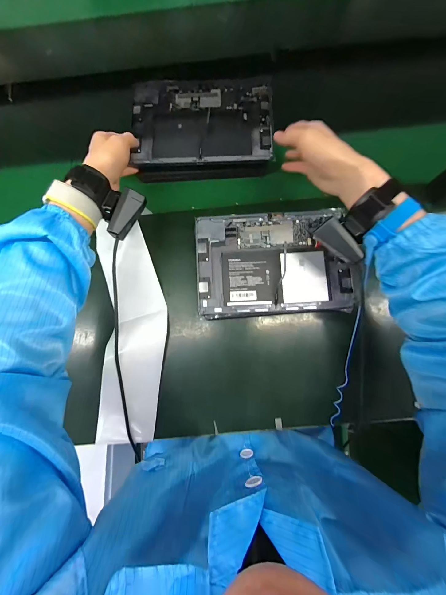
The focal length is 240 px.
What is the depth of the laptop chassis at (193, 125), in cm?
42.9
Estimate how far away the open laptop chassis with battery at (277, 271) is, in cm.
39.4
